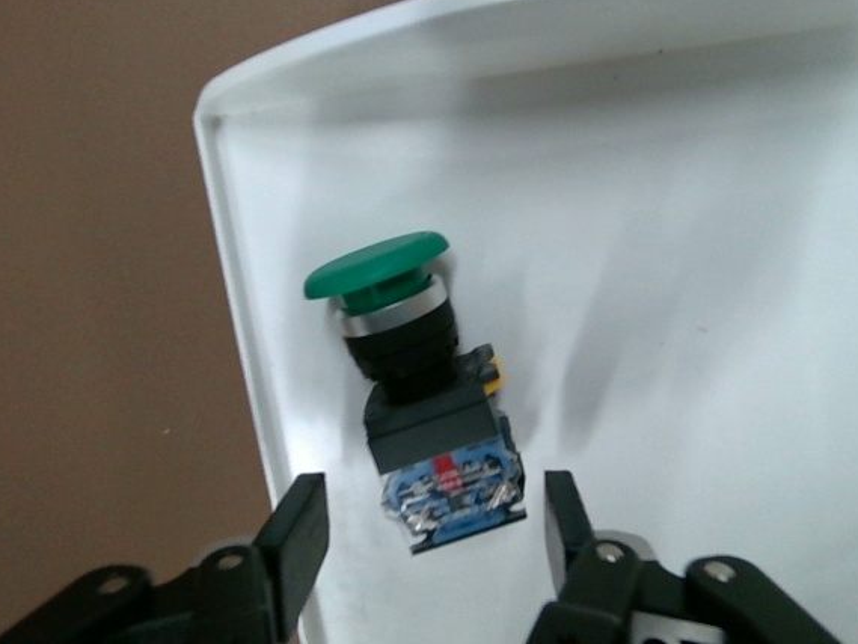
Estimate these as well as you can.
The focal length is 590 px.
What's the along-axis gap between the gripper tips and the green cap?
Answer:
4 centimeters
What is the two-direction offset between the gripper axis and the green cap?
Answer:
left 2 centimeters, then up 6 centimeters
